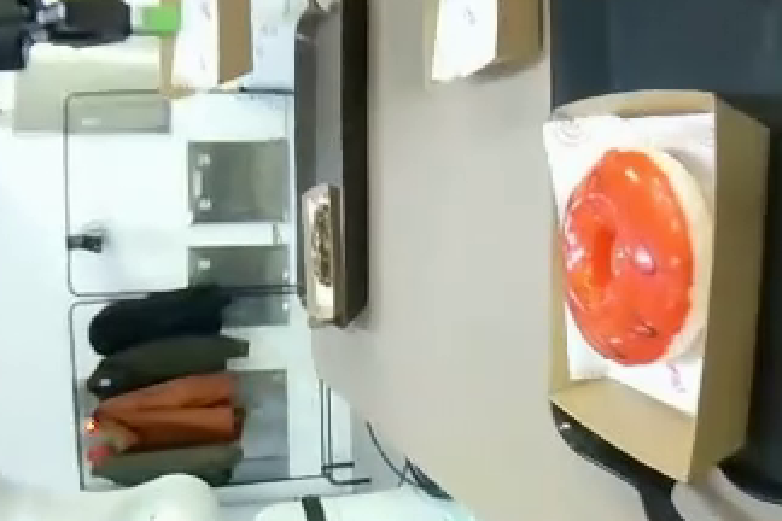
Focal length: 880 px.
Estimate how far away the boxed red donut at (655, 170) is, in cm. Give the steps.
Physical size ≈ 15.3 cm
Edge pixels: (655, 92), (655, 466)
Size in the image = 466 − 92 = 374 px
Depth = focal length × physical size ÷ size in the image = 880 × 15.3 ÷ 374 = 36.0 cm
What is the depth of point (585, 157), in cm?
38.4
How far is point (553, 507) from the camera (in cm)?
52.1
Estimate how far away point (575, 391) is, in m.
0.429
